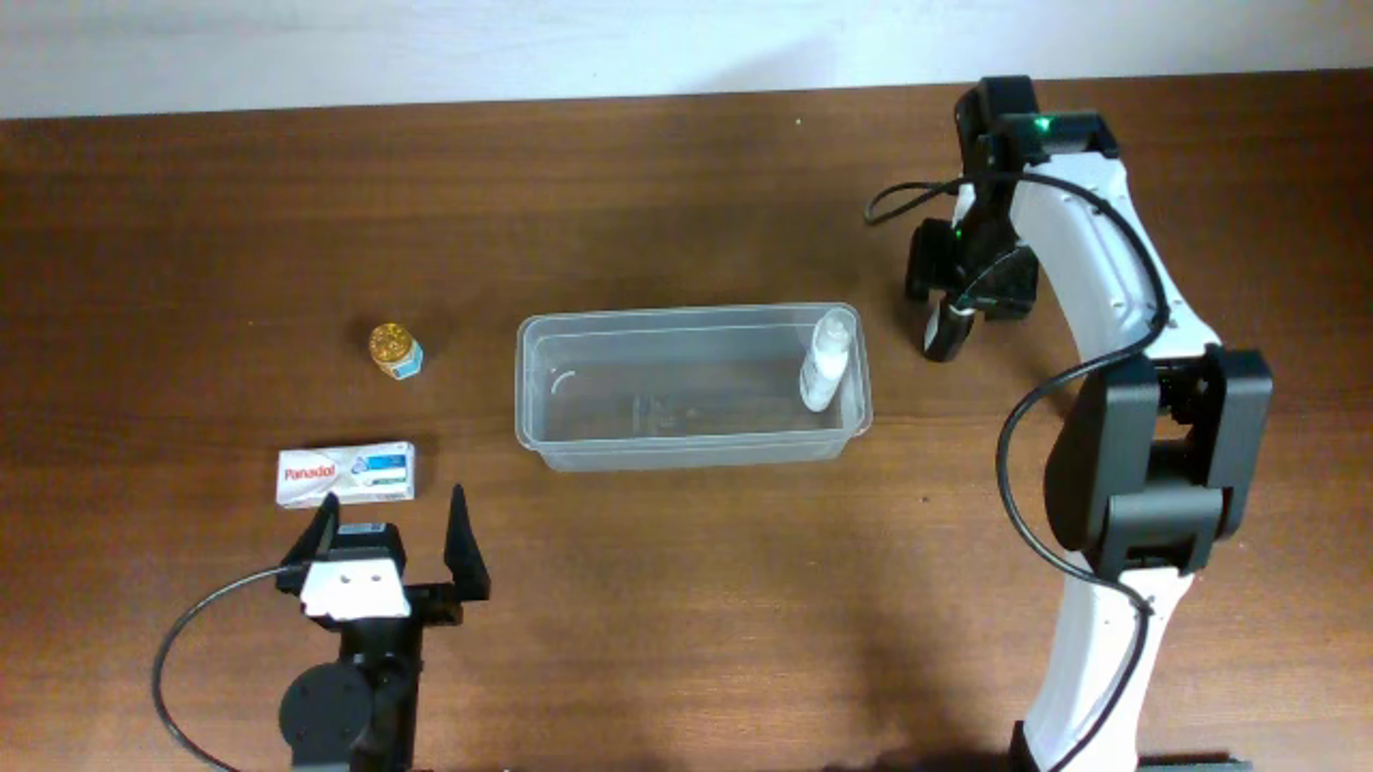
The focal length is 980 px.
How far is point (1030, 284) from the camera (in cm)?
83.1
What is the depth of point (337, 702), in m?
0.599
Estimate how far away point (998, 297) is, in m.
0.826
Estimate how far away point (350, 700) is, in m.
0.600
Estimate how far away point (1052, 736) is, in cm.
66.7
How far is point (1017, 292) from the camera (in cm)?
82.8
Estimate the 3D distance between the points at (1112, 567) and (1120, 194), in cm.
23.7
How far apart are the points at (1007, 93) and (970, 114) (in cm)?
3.4
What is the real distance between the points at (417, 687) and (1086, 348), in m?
0.505
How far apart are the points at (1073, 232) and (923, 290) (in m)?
0.251
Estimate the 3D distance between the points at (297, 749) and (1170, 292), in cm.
58.2
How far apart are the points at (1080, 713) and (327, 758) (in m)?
0.475
